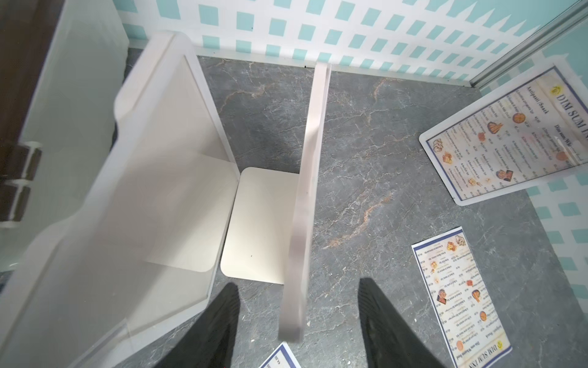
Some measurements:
In camera coordinates, the spot at <260, 75> has a depth of 38.5 centimetres.
In camera coordinates, the spot at <255, 29> has a depth of 37.9 centimetres.
In camera coordinates, the spot at <220, 259> has a depth of 27.7 centimetres.
In camera coordinates, the spot at <374, 170> has a depth of 40.4 centimetres.
In camera coordinates, the spot at <442, 92> has a depth of 56.0 centimetres.
In camera coordinates, the spot at <491, 163> has a depth of 38.5 centimetres.
The spot at <520, 225> has a depth from the camera of 49.1 centimetres.
From the spot at <260, 75> to the spot at <374, 170> it is 27.6 centimetres.
